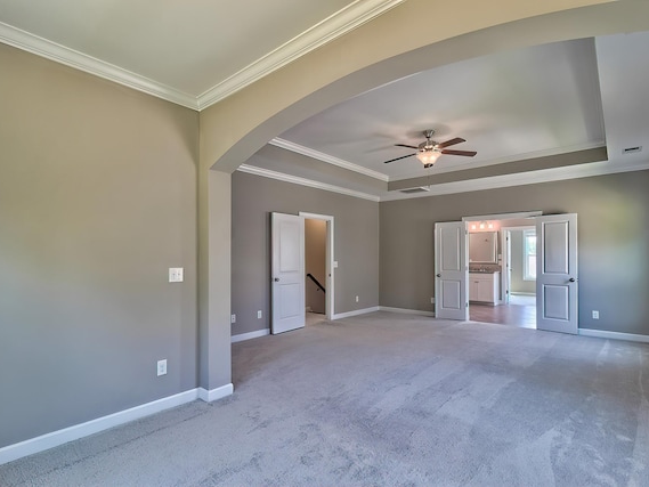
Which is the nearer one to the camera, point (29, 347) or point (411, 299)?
point (29, 347)

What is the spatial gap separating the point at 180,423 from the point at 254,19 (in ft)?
9.45

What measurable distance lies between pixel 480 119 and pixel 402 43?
260cm

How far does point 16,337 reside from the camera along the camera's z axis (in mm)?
2244

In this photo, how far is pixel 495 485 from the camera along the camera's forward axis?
1.96 metres

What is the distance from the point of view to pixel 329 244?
6844 mm

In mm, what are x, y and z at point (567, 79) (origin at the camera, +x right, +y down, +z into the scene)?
(2171, -1467, 3123)

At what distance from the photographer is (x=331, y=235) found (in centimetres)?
683

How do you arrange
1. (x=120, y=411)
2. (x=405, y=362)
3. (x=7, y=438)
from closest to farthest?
(x=7, y=438) < (x=120, y=411) < (x=405, y=362)

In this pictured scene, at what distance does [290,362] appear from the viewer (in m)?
4.18

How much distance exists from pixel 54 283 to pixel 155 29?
1.82 metres

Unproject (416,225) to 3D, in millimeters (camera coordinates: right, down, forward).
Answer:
(2000, -393, 7549)

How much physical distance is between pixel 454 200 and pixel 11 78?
22.0ft

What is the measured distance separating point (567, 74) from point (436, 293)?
4812 mm

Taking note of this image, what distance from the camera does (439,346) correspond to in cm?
490

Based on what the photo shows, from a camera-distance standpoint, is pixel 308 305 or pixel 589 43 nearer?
pixel 589 43

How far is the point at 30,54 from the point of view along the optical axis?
2.32 metres

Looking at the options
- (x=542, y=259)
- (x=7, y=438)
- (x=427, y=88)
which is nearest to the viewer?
(x=7, y=438)

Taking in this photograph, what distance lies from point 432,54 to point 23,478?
3.35m

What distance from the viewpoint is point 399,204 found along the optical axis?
25.6 feet

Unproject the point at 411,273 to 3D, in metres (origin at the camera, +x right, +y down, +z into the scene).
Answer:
(1.89, 0.65, 7.62)

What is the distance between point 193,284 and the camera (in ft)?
10.2
